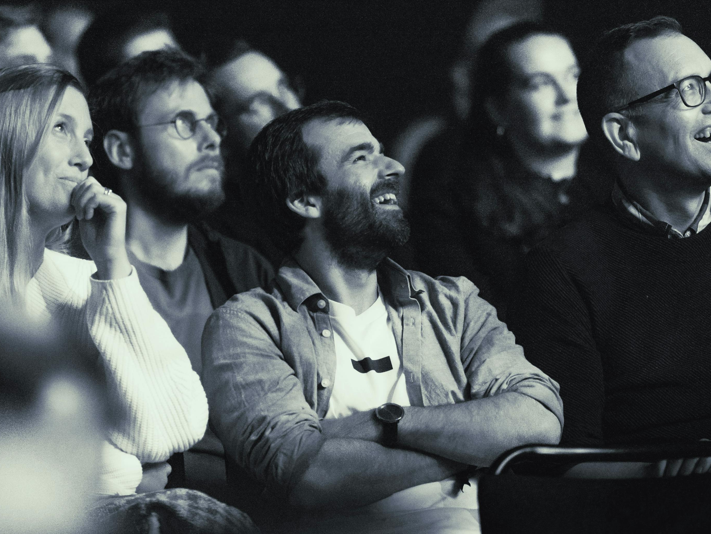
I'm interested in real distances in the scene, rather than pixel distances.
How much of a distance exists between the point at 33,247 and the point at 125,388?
48 centimetres

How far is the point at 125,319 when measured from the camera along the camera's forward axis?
4.64m

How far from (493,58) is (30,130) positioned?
1.40 metres

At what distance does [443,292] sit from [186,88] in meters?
0.92

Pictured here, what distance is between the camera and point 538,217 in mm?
5518

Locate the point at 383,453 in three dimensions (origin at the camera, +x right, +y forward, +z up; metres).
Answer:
(0.06, 4.48, -0.43)

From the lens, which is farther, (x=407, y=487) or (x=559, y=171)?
(x=559, y=171)

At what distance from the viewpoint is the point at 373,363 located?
4.88m

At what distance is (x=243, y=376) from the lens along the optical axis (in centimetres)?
461

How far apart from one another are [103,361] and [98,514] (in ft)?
1.19

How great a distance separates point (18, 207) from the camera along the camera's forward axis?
15.9 feet

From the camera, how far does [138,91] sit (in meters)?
5.30

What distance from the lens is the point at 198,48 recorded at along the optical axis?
5.46 meters

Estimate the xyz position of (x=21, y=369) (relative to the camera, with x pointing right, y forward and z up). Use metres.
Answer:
(-0.82, 4.81, -0.25)

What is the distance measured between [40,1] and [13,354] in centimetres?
111

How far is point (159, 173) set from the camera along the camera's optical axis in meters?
5.28

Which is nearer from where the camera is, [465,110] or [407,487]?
[407,487]

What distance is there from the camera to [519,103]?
18.3ft

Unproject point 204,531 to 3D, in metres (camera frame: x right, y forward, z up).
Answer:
(-0.36, 4.67, -0.63)

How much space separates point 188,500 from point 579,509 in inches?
51.4

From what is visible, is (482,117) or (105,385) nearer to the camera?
(105,385)
